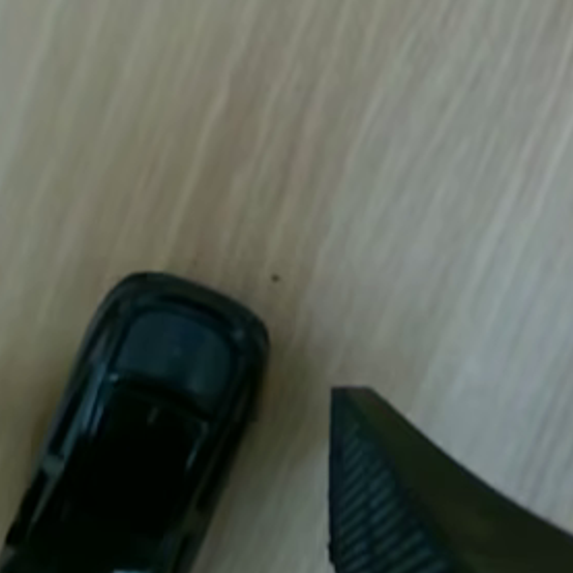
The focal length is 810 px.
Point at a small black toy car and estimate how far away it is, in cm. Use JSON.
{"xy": [154, 412], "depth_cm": 11.4}
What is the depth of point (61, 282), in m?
0.133
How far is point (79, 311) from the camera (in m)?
0.133
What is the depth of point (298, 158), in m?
0.134
